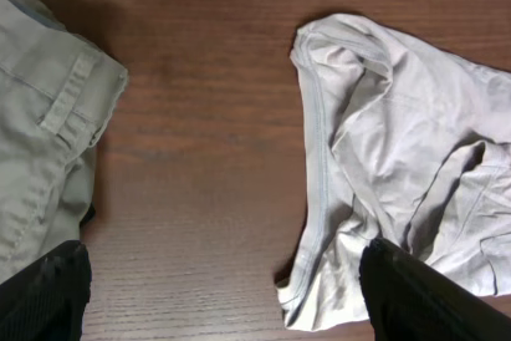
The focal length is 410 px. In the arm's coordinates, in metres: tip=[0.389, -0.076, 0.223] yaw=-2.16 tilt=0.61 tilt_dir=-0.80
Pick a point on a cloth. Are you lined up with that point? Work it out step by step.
Cloth: pixel (465, 158)
Going straight down, the gripper lands at: (182, 199)
Offset right in the image ≈ 0.251 m
Offset up in the image ≈ 0.037 m
Image right, in the arm's axes = (cos(yaw), sin(yaw)) = (cos(-2.16), sin(-2.16)) = (-0.556, -0.831)
Image up, in the arm's axes = (-sin(yaw), cos(yaw)) = (0.831, -0.556)
Move = offset right × image right + offset up × image up = 0.251 × (-0.556, -0.831) + 0.037 × (0.831, -0.556) = (-0.109, -0.229) m
New position = tip + move = (0.389, -0.076) + (-0.109, -0.229) = (0.280, -0.305) m
Length of the move = √((-0.109)² + (-0.229)²) = 0.254 m
Lined up (within 0.02 m)? 0.254 ≥ 0.02, so no
